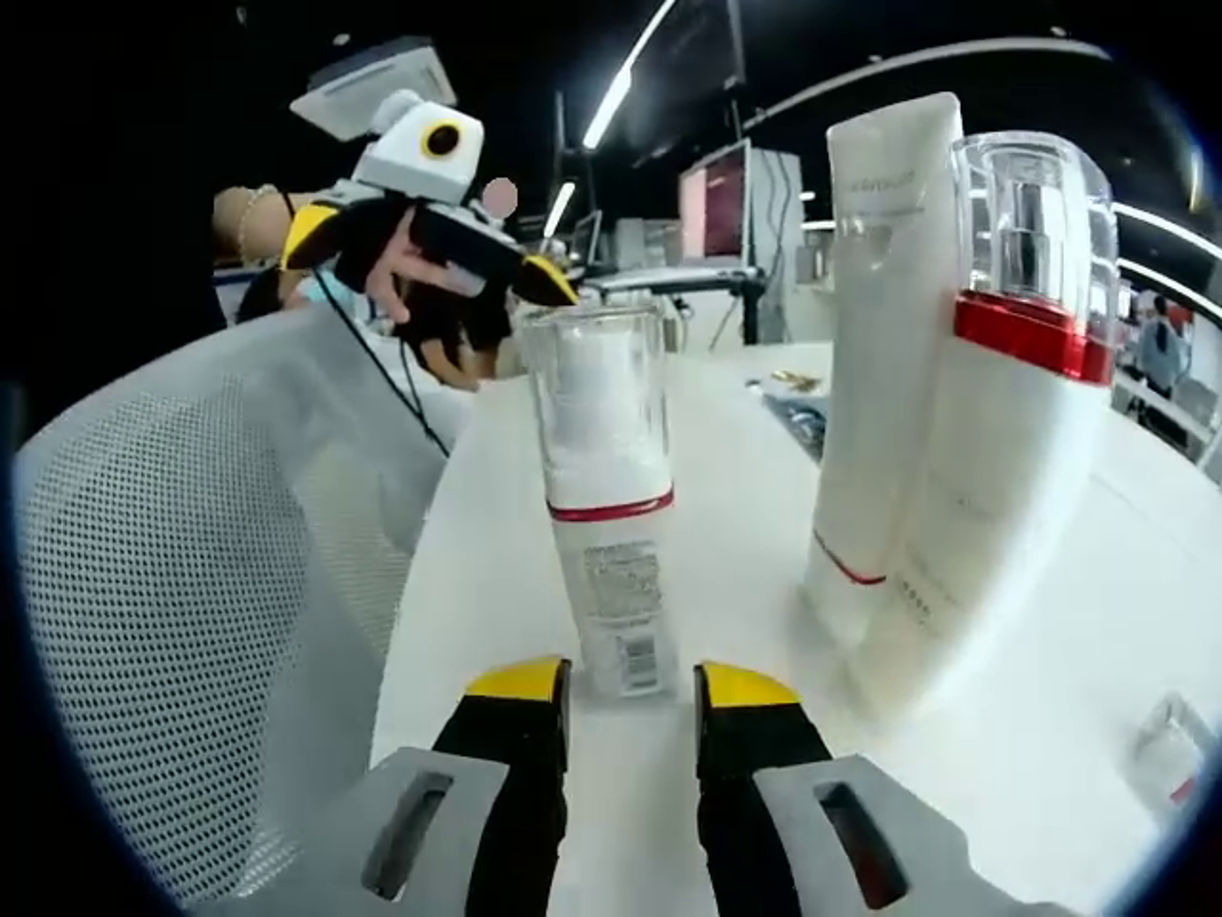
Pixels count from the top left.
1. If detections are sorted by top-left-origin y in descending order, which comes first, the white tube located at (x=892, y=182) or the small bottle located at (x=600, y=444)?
the small bottle
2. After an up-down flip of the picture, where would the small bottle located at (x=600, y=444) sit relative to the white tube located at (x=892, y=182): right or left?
left
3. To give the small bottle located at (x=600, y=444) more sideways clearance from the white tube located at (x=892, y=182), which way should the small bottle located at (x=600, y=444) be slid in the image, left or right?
left
